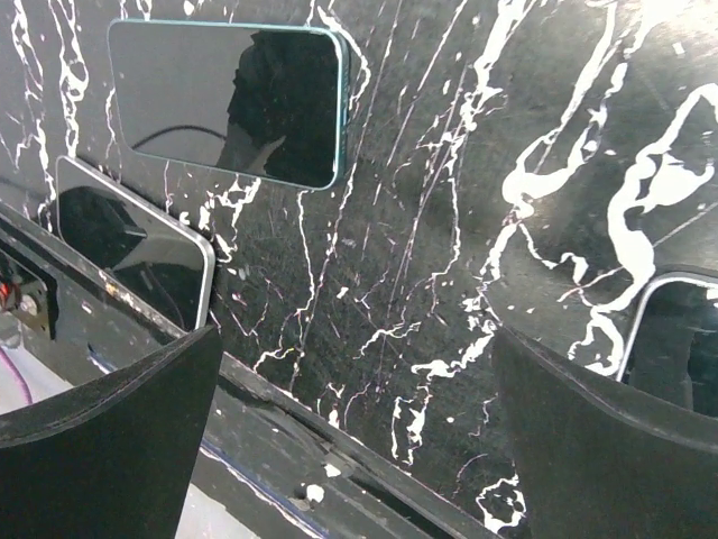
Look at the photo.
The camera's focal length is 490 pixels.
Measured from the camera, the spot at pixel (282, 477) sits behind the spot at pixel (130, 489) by 10.0 inches.
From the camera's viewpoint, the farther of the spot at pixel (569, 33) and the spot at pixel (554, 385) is the spot at pixel (569, 33).
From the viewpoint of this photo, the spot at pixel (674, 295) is 6.9 inches away.
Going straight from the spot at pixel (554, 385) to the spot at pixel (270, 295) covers 8.1 inches.
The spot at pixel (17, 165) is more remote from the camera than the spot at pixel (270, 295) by 3.4 inches.
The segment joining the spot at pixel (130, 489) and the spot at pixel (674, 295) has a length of 7.2 inches.
